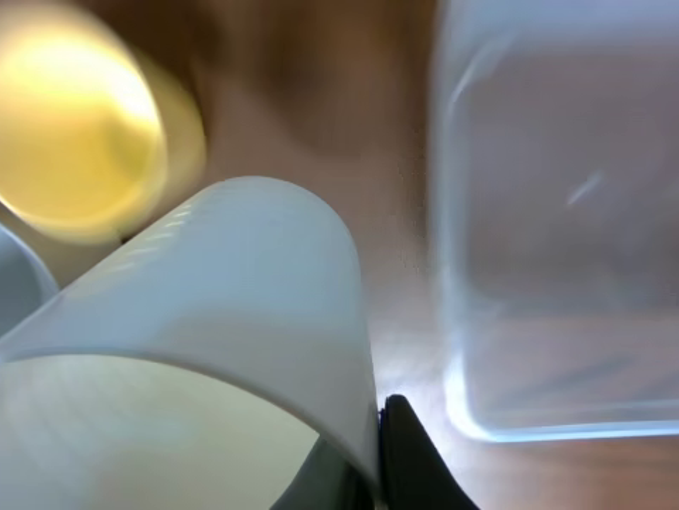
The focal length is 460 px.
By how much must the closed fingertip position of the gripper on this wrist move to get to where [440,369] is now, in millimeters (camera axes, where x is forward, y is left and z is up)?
(186, -59, -36)

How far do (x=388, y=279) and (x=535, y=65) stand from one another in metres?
0.14

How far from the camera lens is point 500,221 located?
0.855 ft

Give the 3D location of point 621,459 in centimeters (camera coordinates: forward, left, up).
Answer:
(29.0, -18.6, -13.5)

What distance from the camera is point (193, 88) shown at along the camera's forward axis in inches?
9.93

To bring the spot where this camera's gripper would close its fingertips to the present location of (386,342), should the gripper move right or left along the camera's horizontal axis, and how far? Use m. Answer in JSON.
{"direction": "right", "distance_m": 0.025}

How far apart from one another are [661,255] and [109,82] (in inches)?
12.54

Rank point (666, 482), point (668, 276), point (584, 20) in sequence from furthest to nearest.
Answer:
point (666, 482) → point (668, 276) → point (584, 20)

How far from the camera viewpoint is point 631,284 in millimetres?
265

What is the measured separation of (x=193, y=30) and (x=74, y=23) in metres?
0.06

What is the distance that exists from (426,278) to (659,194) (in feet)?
0.47

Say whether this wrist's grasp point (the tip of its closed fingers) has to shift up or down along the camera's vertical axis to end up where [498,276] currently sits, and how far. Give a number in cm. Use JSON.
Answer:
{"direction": "up", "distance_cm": 2.1}

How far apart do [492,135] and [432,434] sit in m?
0.19

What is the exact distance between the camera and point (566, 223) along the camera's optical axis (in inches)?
10.20

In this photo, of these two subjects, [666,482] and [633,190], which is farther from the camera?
[666,482]

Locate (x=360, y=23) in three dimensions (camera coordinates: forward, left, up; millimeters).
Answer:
(242, -11, 122)

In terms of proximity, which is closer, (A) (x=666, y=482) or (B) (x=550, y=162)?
(B) (x=550, y=162)

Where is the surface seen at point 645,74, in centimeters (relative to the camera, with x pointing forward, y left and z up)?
(24.1, -16.8, 9.9)

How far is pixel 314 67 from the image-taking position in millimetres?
247

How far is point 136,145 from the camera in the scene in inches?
9.62

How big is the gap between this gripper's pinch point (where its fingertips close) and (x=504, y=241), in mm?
196

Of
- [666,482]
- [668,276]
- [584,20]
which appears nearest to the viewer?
[584,20]

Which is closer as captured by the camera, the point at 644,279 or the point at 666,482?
the point at 644,279

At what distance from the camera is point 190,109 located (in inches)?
10.03

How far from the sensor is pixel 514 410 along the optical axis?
28.5 centimetres

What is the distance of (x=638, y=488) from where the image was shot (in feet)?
0.96

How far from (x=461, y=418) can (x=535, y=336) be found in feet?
0.23
